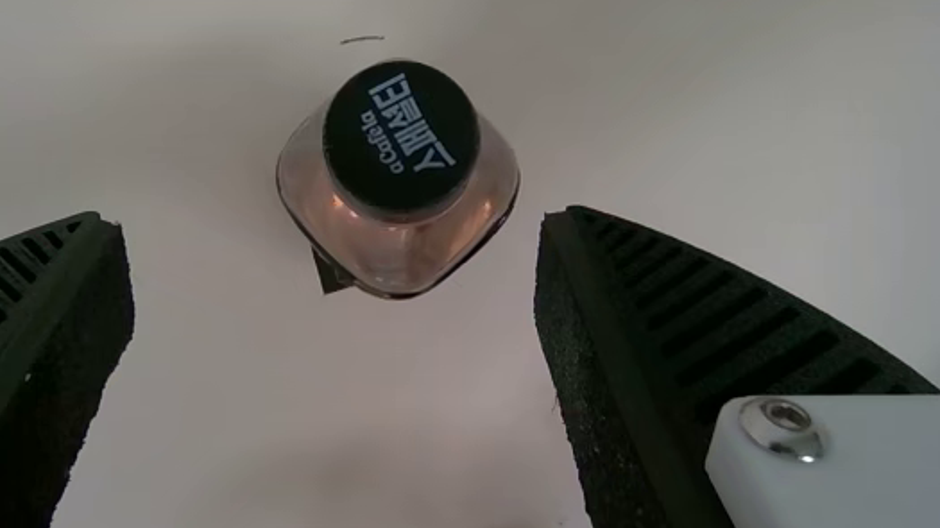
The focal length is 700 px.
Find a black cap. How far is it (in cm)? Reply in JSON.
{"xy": [401, 124], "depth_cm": 17.5}
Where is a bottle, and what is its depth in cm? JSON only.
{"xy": [398, 178], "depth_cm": 17.2}
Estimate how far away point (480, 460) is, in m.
0.31
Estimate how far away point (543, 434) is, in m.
0.32
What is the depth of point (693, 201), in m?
0.34
